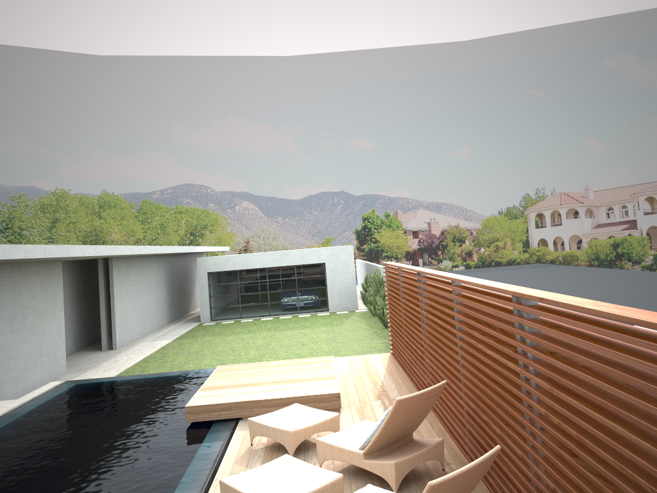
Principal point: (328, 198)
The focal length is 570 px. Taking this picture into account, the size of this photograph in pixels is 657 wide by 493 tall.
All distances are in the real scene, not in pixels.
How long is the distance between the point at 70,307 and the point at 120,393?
10.4 meters

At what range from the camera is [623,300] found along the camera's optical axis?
2411cm

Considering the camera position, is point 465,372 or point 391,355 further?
point 391,355

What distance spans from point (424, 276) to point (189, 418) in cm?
351

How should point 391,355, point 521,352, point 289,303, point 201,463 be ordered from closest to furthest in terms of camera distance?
point 521,352 < point 201,463 < point 391,355 < point 289,303

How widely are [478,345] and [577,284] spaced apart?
30610 millimetres

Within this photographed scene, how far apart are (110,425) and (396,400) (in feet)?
15.4

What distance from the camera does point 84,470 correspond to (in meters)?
5.96

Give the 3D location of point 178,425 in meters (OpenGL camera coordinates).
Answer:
(-1.93, -2.92, -7.30)

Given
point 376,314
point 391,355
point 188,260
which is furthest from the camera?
point 188,260

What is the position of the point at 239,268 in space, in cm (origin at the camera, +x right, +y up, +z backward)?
(-385, -302, -2456)

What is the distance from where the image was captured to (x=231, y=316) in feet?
80.5

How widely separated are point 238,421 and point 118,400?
2494 millimetres

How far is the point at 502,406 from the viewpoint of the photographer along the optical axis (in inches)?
165

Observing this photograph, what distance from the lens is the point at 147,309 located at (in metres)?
21.9

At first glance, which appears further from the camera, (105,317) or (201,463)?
(105,317)

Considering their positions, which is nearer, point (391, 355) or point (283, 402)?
point (283, 402)

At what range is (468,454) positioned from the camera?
18.0 feet

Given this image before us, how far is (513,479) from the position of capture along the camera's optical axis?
4.07 meters

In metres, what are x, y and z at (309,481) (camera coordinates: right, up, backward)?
(-0.15, -2.26, -4.54)

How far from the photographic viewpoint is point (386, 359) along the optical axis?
10.3 m

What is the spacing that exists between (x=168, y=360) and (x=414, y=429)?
11.7 meters

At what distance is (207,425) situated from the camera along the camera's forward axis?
720 cm
